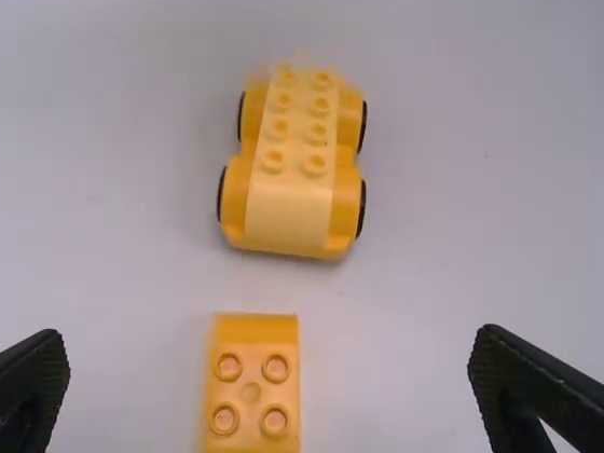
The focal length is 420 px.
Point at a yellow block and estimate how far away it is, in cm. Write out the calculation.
Location: (251, 384)
Endpoints: (205, 382), (299, 382)
Size in the image = 299 - 205 = 94 px
Actual size: about 3.0 cm
Depth = focal length * actual size / size in the image = 420 * 3.0 / 94 = 13.4 cm
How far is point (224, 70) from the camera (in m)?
0.25
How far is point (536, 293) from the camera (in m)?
0.17
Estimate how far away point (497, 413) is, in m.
0.08
